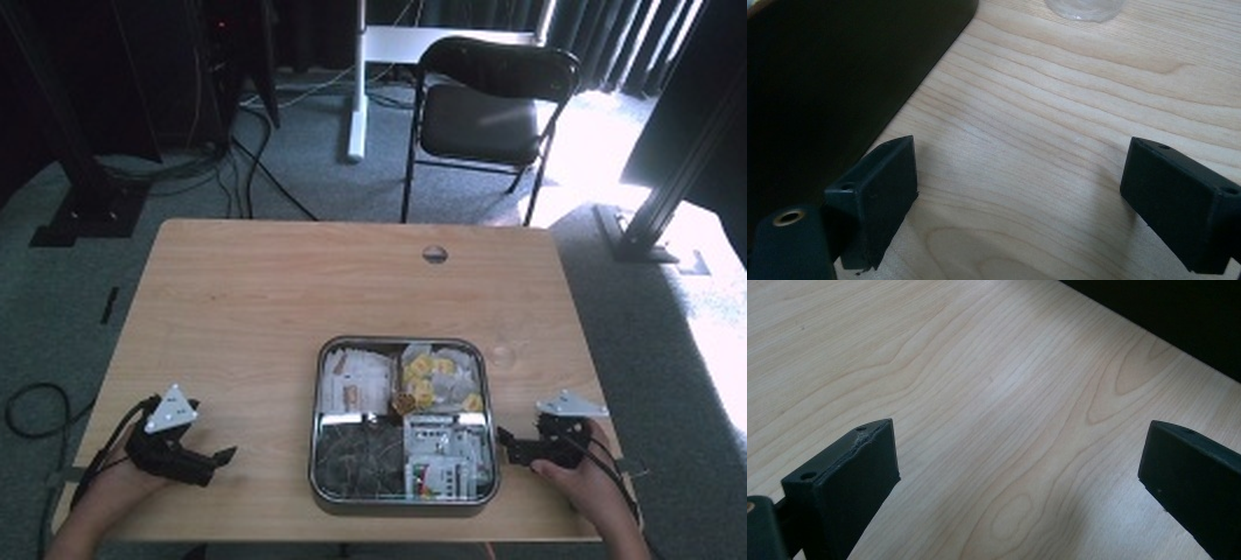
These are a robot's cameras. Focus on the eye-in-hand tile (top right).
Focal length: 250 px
Which is closest to the camera between the spot at pixel (892, 65) and the dark tray wall seen at (835, 75)?
Answer:
the dark tray wall seen at (835, 75)
How far does the dark tray wall seen at (835, 75) sit from the spot at pixel (1073, 83)?
Answer:
about 4.0 in
Is the spot at pixel (978, 221) nearer the camera than the spot at pixel (1073, 83), or is it the reverse?
Answer:
the spot at pixel (978, 221)
What's the z-distance of the spot at pixel (1031, 109) from the camera?
Answer:
about 4.7 in
In three-dimensional space, how far apart are the spot at pixel (892, 65) and the spot at pixel (1154, 98)?
Answer:
about 4.7 in
Is the spot at pixel (923, 38) nearer than 2.1 in to the camera or not? Write 1 for yes and 0 for no.
Answer:
0
How much distance separates the camera from the spot at pixel (951, 181)?
Answer:
about 4.1 in
How far would I have to move to get from the spot at pixel (1031, 109) to the spot at pixel (978, 221) in a straight line?
Answer:
about 2.2 in
